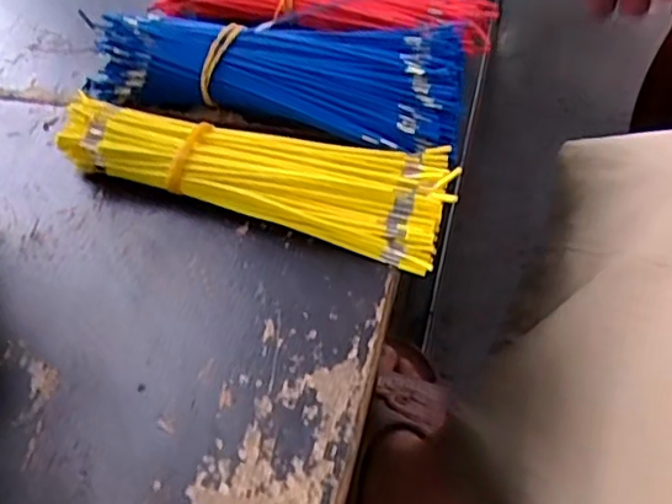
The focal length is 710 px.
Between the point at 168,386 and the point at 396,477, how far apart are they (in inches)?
13.31

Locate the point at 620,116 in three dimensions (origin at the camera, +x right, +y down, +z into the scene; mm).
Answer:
(485, -231, 1206)

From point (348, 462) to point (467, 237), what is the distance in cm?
79.5

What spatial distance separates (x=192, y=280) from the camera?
15.61 inches

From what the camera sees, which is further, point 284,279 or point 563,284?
point 563,284

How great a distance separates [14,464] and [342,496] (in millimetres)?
159

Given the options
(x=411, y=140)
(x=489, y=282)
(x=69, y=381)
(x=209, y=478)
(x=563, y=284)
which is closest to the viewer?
(x=209, y=478)

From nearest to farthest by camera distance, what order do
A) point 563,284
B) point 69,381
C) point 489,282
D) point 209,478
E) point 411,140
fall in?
point 209,478 < point 69,381 < point 411,140 < point 563,284 < point 489,282

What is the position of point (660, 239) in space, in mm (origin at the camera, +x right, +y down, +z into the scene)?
(197, -8, 431)

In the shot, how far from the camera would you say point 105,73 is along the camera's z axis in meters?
0.468

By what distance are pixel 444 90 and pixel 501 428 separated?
22.3 cm

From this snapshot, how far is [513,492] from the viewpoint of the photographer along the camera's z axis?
17.17 inches

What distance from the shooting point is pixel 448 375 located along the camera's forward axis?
3.145ft

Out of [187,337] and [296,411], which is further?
[187,337]

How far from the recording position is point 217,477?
32.3cm

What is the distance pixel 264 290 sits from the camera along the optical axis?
15.10 inches

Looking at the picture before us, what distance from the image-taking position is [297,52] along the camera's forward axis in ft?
1.471

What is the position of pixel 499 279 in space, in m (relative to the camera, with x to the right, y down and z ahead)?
(0.246, 0.042, 1.071)

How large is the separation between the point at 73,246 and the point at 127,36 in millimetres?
144

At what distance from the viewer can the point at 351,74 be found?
17.21 inches

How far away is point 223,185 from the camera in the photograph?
16.02 inches

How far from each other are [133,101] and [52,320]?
0.537 feet
